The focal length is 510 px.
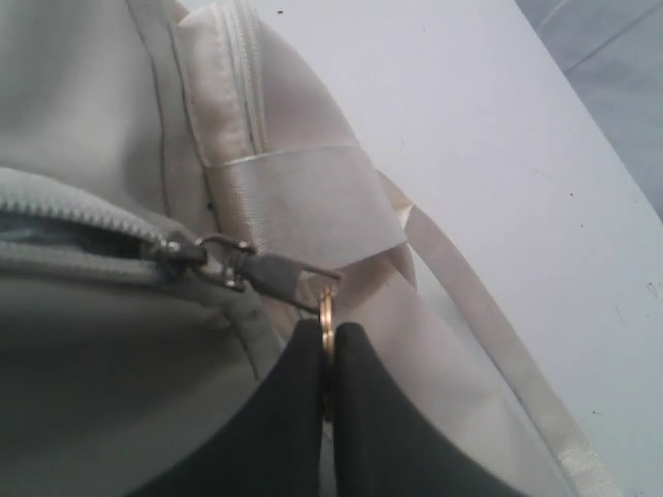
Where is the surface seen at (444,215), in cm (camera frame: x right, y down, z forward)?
(6.7, -0.7, 29.8)

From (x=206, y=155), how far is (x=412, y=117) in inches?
7.19

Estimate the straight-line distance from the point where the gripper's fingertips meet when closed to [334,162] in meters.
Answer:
0.08

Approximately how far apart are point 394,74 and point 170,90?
19.2 centimetres

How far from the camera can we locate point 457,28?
34.0 cm

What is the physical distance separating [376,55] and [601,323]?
0.21m

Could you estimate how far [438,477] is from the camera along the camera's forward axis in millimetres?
63

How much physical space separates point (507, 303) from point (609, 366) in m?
0.07

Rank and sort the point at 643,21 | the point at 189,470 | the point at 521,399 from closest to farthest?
1. the point at 189,470
2. the point at 521,399
3. the point at 643,21

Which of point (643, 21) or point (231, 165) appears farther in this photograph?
point (643, 21)

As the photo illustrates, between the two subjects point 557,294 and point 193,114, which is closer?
point 193,114

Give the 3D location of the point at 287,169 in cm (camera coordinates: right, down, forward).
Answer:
(-1.3, -1.8, 16.0)

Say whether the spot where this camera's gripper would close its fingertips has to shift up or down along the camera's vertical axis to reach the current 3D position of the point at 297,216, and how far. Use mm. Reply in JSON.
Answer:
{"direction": "up", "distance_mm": 35}

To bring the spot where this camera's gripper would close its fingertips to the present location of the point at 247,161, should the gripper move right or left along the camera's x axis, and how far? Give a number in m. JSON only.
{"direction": "left", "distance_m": 0.024}

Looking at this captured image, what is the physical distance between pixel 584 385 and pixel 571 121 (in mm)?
172

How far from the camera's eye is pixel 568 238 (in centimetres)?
31.9

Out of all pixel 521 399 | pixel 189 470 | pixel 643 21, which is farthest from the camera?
pixel 643 21

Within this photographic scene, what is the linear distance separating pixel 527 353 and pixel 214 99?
22.5cm

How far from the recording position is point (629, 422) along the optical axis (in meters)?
0.29

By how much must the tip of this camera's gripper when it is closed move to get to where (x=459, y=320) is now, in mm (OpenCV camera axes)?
(72, 19, 163)

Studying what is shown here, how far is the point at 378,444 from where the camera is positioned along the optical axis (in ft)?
0.23

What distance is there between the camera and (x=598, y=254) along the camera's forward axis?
0.32 metres

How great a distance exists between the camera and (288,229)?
15.5 centimetres

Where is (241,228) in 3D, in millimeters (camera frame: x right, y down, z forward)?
(-26, 0, 152)

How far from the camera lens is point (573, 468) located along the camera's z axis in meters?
0.27

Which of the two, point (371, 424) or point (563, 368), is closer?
point (371, 424)

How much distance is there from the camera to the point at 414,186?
297 mm
